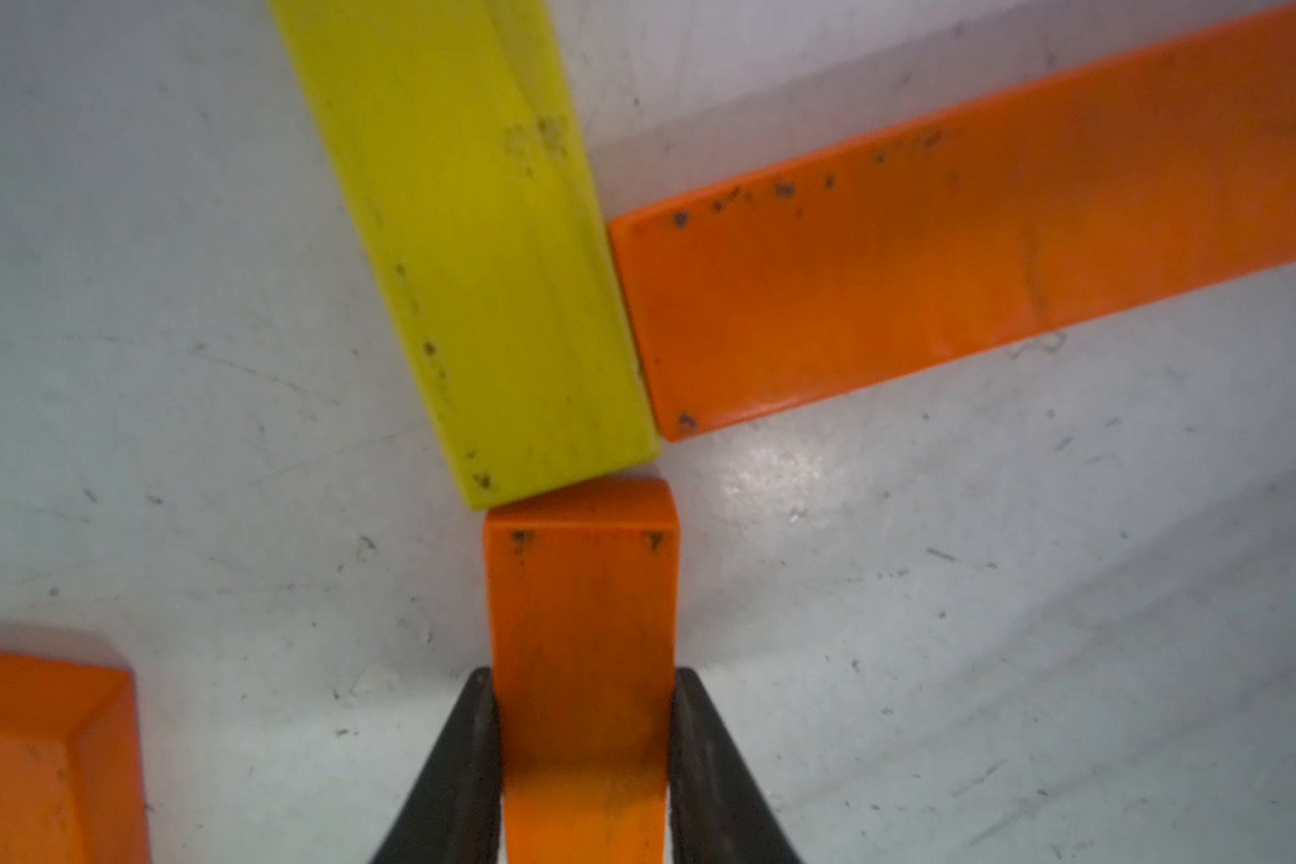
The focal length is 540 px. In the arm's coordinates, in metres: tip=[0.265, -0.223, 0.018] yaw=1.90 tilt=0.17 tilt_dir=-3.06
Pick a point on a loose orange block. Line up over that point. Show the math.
Loose orange block: pixel (18, 762)
Where the gripper would land: (576, 693)
Gap right in the image ≈ -0.092 m
Gap up in the image ≈ -0.003 m
Image right, in the arm's axes = (cos(yaw), sin(yaw)) = (cos(1.90), sin(1.90)) = (-0.323, 0.946)
Image up, in the arm's axes = (-sin(yaw), cos(yaw)) = (-0.946, -0.323)
Move = gap right × image right + gap up × image up = -0.092 × (-0.323, 0.946) + (-0.003) × (-0.946, -0.323) = (0.033, -0.086) m
Goal = tip + move = (0.265, -0.223) + (0.033, -0.086) = (0.298, -0.309) m
Length of the move = √(0.033² + (-0.086)²) = 0.092 m
Lined up to begin with (within 0.02 m)? 0.092 ≥ 0.02, so no
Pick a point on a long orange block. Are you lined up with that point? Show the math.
Long orange block: pixel (943, 242)
Where the gripper would land: (576, 693)
Gap right in the image ≈ 0.044 m
Gap up in the image ≈ 0.073 m
Image right, in the arm's axes = (cos(yaw), sin(yaw)) = (cos(1.90), sin(1.90)) = (-0.323, 0.946)
Image up, in the arm's axes = (-sin(yaw), cos(yaw)) = (-0.946, -0.323)
Move = gap right × image right + gap up × image up = 0.044 × (-0.323, 0.946) + 0.073 × (-0.946, -0.323) = (-0.083, 0.018) m
Goal = tip + move = (0.265, -0.223) + (-0.083, 0.018) = (0.182, -0.205) m
Length of the move = √((-0.083)² + 0.018²) = 0.085 m
Lined up (within 0.02 m)? 0.085 ≥ 0.02, so no
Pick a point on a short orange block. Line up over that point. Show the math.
Short orange block: pixel (583, 612)
Where the gripper would land: (576, 693)
Gap right in the image ≈ 0.001 m
Gap up in the image ≈ 0.024 m
Image right, in the arm's axes = (cos(yaw), sin(yaw)) = (cos(1.90), sin(1.90)) = (-0.323, 0.946)
Image up, in the arm's axes = (-sin(yaw), cos(yaw)) = (-0.946, -0.323)
Move = gap right × image right + gap up × image up = 0.001 × (-0.323, 0.946) + 0.024 × (-0.946, -0.323) = (-0.023, -0.007) m
Goal = tip + move = (0.265, -0.223) + (-0.023, -0.007) = (0.242, -0.230) m
Length of the move = √((-0.023)² + (-0.007)²) = 0.024 m
Lined up to begin with (within 0.02 m)? 0.024 ≥ 0.02, so no
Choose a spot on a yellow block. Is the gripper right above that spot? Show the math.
Yellow block: pixel (472, 226)
Where the gripper would land: (576, 693)
Gap right in the image ≈ -0.011 m
Gap up in the image ≈ 0.076 m
Image right, in the arm's axes = (cos(yaw), sin(yaw)) = (cos(1.90), sin(1.90)) = (-0.323, 0.946)
Image up, in the arm's axes = (-sin(yaw), cos(yaw)) = (-0.946, -0.323)
Move = gap right × image right + gap up × image up = -0.011 × (-0.323, 0.946) + 0.076 × (-0.946, -0.323) = (-0.068, -0.035) m
Goal = tip + move = (0.265, -0.223) + (-0.068, -0.035) = (0.197, -0.258) m
Length of the move = √((-0.068)² + (-0.035)²) = 0.076 m
Lined up (within 0.02 m)? 0.076 ≥ 0.02, so no
